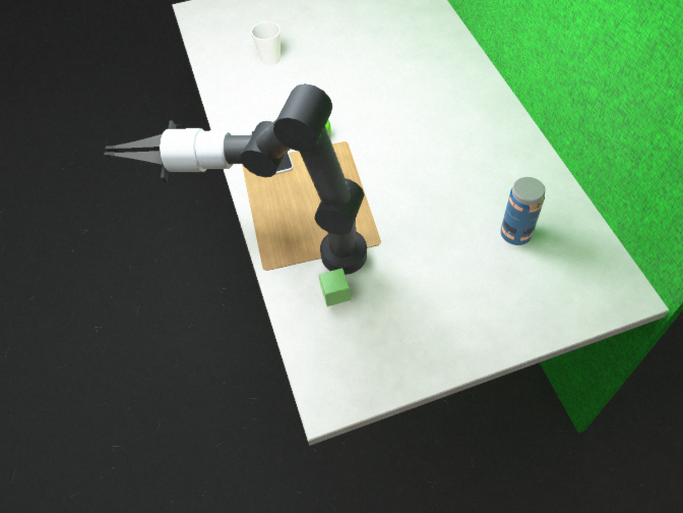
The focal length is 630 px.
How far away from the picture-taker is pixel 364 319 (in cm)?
117.9

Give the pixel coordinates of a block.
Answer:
(334, 287)

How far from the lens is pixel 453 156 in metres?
1.392

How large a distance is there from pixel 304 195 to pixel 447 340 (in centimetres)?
44.0

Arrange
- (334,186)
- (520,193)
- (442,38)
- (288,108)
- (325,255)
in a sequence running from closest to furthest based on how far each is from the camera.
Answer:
(288,108) < (334,186) < (520,193) < (325,255) < (442,38)

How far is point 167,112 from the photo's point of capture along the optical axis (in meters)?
2.494

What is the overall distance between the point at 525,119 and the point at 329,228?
2.003 ft

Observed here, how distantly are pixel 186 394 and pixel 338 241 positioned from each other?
90.7cm

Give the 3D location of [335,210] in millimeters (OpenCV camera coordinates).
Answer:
(-9, -79, 1077)

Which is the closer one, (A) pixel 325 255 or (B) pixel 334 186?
(B) pixel 334 186

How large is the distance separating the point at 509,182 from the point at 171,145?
27.31 inches

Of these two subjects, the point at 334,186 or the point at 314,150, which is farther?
the point at 334,186

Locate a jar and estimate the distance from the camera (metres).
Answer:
(522,211), 1.156 metres

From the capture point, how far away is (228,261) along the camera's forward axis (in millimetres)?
2091

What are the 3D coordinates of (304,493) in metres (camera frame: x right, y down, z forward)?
(-0.097, 0.620, 1.668)

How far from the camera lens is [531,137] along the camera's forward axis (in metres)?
1.411

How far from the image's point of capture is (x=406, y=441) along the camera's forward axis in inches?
68.01

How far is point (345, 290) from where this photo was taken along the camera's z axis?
116.7cm

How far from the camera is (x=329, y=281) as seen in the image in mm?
1174
